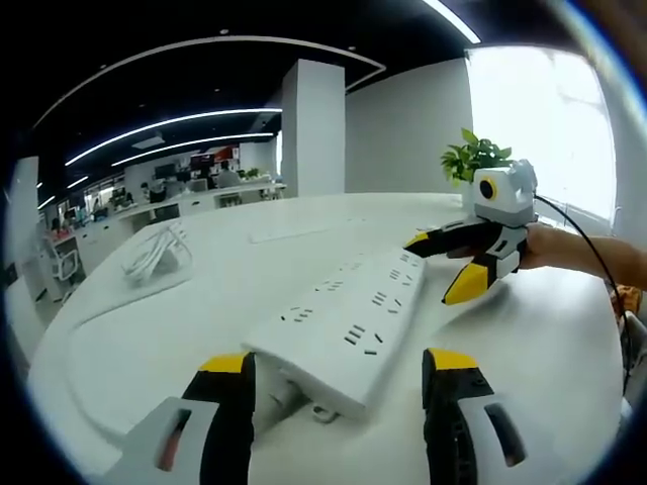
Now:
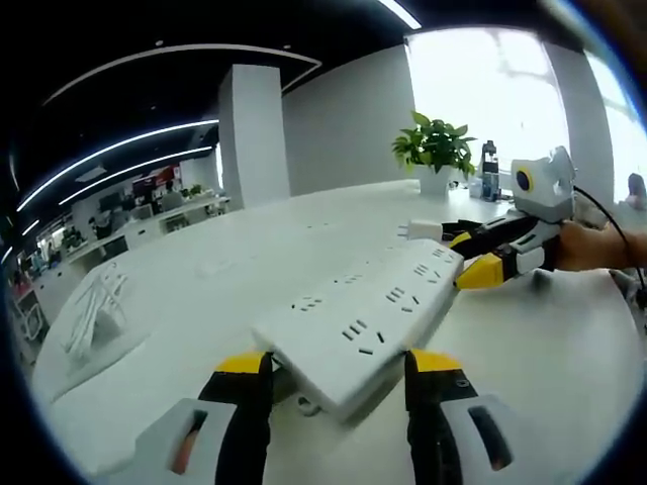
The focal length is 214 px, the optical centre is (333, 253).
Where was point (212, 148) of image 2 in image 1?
[274, 135]
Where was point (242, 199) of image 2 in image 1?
[297, 188]
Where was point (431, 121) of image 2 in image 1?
[479, 140]
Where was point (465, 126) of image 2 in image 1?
[509, 149]
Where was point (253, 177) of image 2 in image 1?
[310, 169]
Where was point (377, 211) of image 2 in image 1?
[411, 217]
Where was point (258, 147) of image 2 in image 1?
[318, 140]
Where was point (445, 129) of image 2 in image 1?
[491, 150]
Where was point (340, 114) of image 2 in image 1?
[400, 120]
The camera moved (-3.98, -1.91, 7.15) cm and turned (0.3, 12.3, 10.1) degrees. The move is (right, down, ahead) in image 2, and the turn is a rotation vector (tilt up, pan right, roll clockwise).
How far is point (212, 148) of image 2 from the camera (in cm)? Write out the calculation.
Same point in image 1: (274, 135)
Lens distortion: too large to triangulate
Depth ≈ 400.8 cm
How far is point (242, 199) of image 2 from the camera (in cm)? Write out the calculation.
Same point in image 1: (297, 188)
Lens distortion: too large to triangulate
Depth ≈ 244.6 cm
